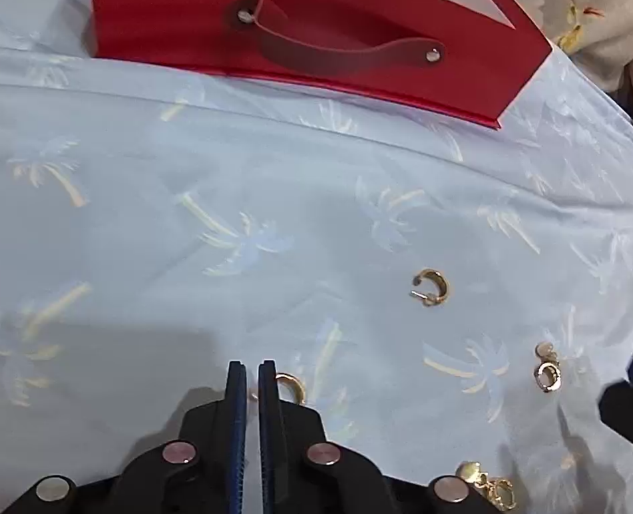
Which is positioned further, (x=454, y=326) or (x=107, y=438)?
(x=454, y=326)

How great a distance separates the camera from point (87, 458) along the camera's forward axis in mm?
107

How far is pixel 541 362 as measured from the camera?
0.19m

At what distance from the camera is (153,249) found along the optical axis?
161 millimetres

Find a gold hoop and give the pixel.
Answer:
[291, 384]

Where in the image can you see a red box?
[252,27]

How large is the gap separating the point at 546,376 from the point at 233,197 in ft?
0.61

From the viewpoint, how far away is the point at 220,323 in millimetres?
151

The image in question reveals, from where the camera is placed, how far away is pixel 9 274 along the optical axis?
5.17 inches

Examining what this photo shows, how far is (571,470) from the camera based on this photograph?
6.24 inches

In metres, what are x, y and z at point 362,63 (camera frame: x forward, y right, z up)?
(0.240, 0.032, 0.122)

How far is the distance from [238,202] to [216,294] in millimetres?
50

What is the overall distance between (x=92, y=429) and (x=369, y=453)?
0.10 metres

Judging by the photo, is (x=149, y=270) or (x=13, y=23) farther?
(x=13, y=23)

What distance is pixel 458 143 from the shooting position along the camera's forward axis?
284 millimetres

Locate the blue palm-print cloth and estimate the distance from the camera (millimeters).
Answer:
(51,232), 148 millimeters

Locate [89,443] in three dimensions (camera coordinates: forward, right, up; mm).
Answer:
(110, -72, -62)

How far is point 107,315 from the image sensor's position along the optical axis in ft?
0.45

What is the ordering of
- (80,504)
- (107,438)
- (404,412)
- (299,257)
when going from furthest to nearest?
(299,257), (404,412), (107,438), (80,504)

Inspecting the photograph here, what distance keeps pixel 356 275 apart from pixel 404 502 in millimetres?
121
